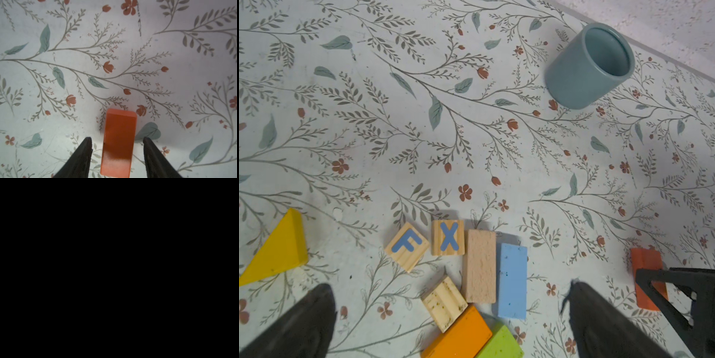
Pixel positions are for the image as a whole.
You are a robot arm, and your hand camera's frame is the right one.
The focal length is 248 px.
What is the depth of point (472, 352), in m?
0.21
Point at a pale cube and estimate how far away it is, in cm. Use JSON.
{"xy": [444, 301], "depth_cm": 21.8}
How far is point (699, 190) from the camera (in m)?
0.37
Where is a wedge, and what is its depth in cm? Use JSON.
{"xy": [275, 251], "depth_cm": 18.2}
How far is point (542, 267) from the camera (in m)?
0.27
